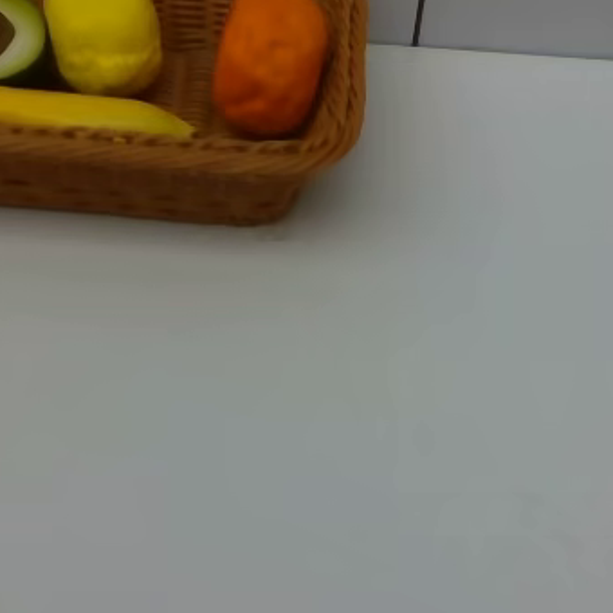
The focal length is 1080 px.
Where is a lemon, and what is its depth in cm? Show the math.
Location: (100, 8)
Edges: (52, 42), (155, 16)
Size in pixels = √((155 - 52)² + (42 - 16)²) = 106 px
True size ≈ 5.4 cm
Depth = focal length · true size / size in pixels = 1080 · 5.4 / 106 = 55.0 cm
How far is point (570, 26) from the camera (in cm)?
66.3
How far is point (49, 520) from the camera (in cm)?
43.5
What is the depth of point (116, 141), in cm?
49.1
